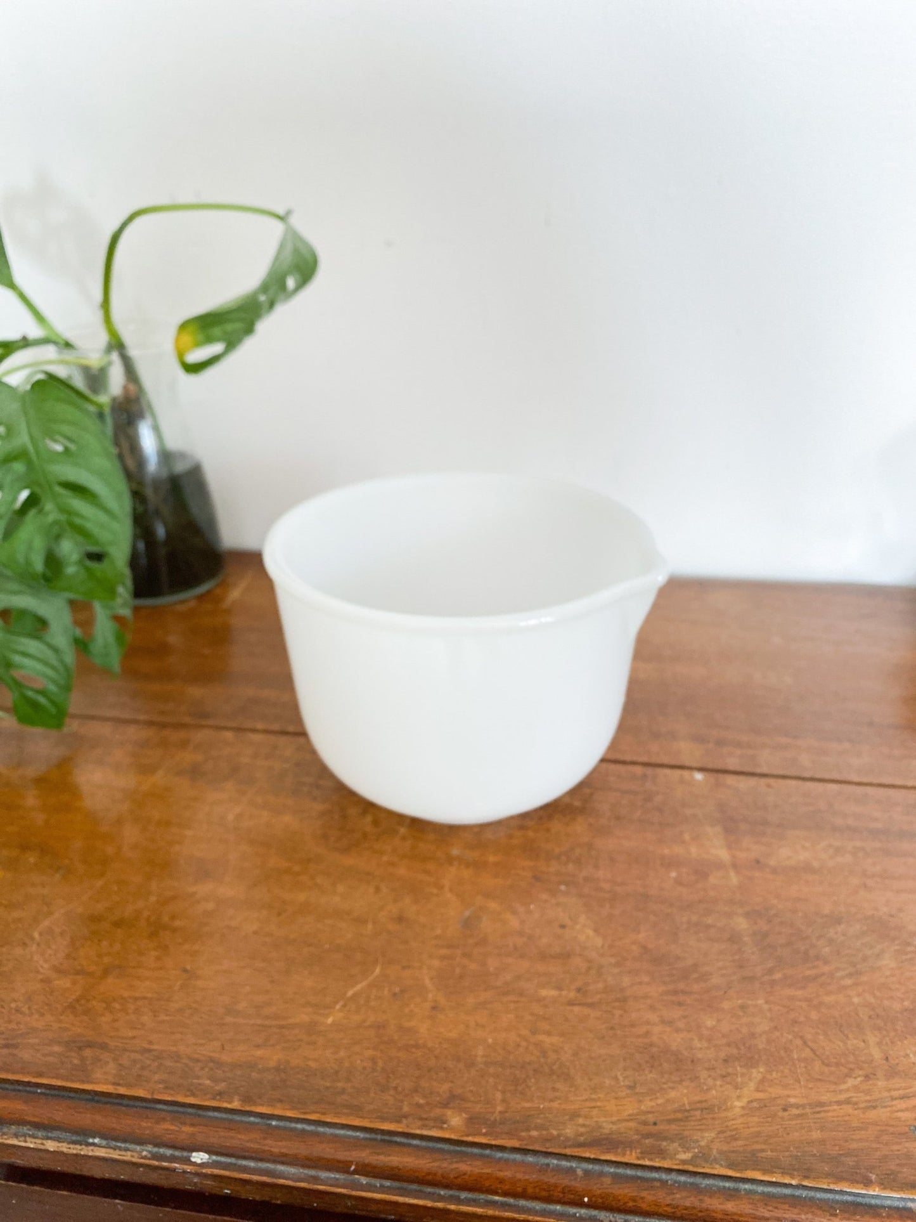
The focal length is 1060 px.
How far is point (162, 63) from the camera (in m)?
0.612
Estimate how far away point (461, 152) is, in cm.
60.8
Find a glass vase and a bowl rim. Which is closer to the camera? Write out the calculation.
Glass vase: at (163, 481), depth: about 65.4 cm
Bowl rim: at (474, 621), depth: about 41.6 cm
Compare the depths: 41.6 < 65.4
Closer to the camera: bowl rim
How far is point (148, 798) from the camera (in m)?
0.515
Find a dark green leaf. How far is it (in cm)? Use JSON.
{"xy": [247, 307], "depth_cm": 47.3}
